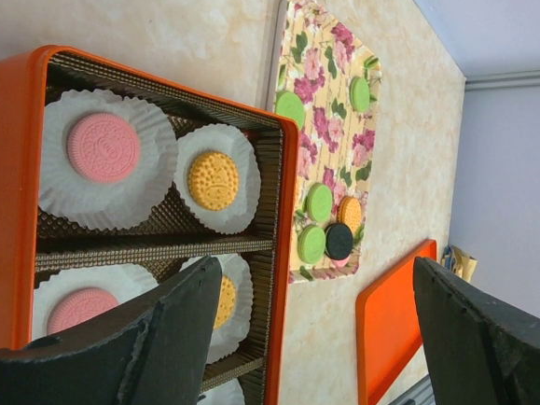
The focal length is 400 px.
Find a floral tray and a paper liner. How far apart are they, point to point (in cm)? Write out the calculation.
Floral tray: pixel (321, 56), depth ≈ 45.7 cm
Paper liner: pixel (103, 205), depth ≈ 26.1 cm
Gap in the image plane ≈ 22.5 cm
Depth gap = 45.7 - 26.1 = 19.6 cm
Straight-line distance = √(gap in the image plane² + depth gap²) = √(22.5² + 19.6²) = 29.8 cm
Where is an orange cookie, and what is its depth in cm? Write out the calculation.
Pixel: (214, 177)
Edge pixels: (214, 151), (214, 210)
Size in the image = 210 - 151 = 59 px
Physical size ≈ 4.7 cm
Distance from the camera = focal length · physical size / size in the image = 400 · 4.7 / 59 = 31.9 cm
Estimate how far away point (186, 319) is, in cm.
11.2
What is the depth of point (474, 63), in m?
0.92
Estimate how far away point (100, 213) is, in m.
0.26
